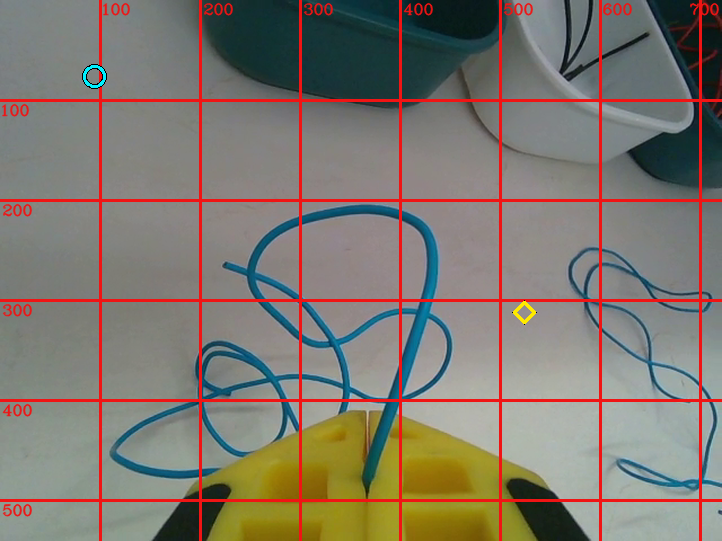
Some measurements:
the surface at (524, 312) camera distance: 25.4 cm
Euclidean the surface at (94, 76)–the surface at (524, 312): 24.6 cm
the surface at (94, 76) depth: 19.5 cm
